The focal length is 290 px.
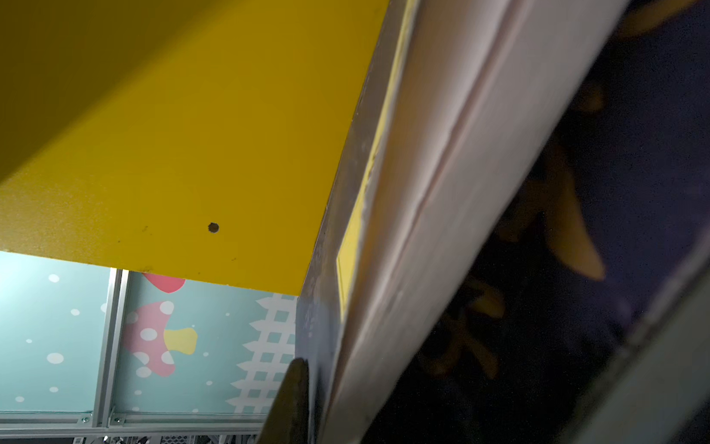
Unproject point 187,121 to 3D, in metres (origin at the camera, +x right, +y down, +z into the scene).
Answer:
(-0.085, -0.048, 0.138)

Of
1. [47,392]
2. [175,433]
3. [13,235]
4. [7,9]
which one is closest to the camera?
[7,9]

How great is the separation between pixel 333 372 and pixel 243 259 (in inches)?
5.17

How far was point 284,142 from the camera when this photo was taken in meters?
0.16

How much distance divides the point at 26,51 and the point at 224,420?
852 mm

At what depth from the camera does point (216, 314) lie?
0.61 metres

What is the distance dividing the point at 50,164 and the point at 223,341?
0.61m

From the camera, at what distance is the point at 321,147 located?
0.536 feet

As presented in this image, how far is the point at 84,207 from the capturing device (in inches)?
5.37

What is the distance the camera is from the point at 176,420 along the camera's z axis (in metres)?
0.68

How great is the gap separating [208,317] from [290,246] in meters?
0.54

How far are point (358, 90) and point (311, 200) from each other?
6.4cm

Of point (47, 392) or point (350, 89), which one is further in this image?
point (47, 392)

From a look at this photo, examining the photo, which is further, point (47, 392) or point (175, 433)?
point (175, 433)

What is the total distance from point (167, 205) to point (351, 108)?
0.373 ft

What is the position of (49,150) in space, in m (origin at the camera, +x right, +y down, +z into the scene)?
(-0.146, -0.032, 0.123)

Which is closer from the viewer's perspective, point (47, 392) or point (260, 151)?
point (260, 151)

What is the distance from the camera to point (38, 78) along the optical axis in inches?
4.42

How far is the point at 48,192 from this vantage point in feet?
0.42

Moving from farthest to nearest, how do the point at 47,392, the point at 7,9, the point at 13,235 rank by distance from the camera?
the point at 47,392 > the point at 13,235 > the point at 7,9

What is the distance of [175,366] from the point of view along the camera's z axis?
62.9 cm

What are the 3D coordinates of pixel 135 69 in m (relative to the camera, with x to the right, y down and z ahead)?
(-0.102, -0.066, 0.123)

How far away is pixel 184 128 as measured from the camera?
138 millimetres
